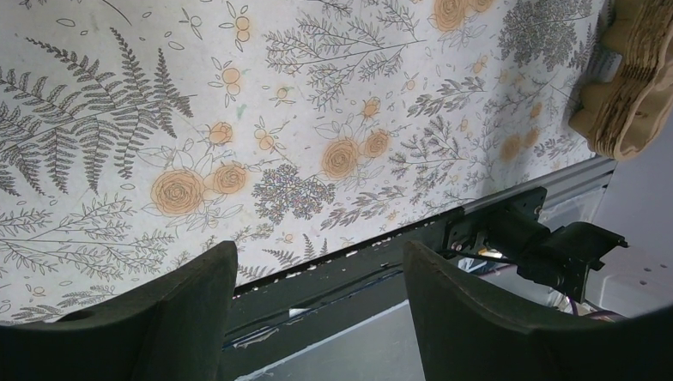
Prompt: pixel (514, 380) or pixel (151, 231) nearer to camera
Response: pixel (514, 380)

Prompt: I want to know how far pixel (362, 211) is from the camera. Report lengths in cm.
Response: 39.7

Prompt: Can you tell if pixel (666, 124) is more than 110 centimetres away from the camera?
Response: No

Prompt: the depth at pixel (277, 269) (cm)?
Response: 37.2

